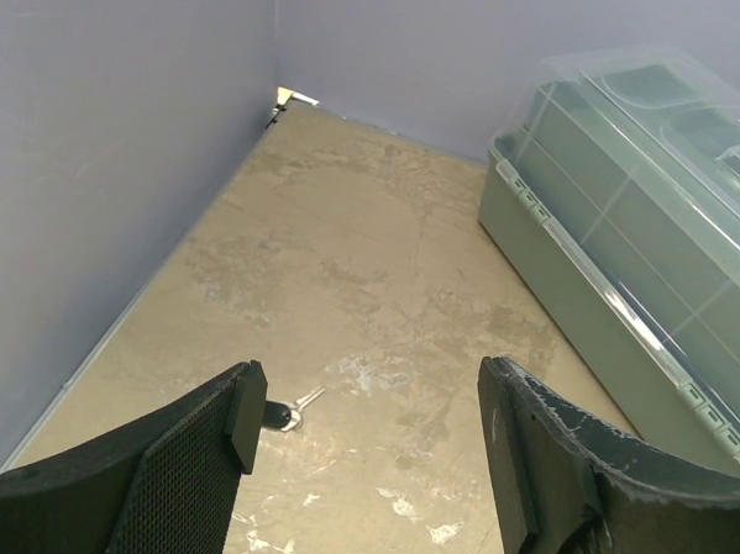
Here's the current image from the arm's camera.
In this photo, of point [358, 257] and point [242, 427], the more distant one is point [358, 257].
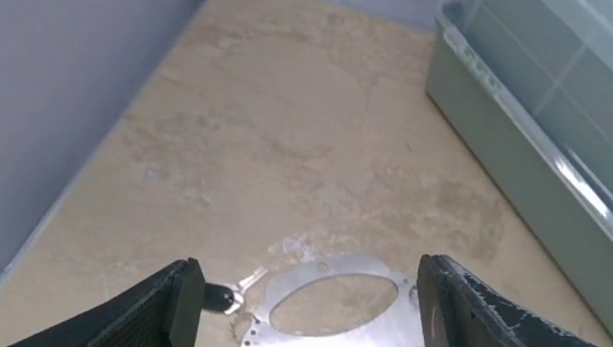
In this photo, of point [514, 105] and point [104, 127], the more distant one is point [104, 127].
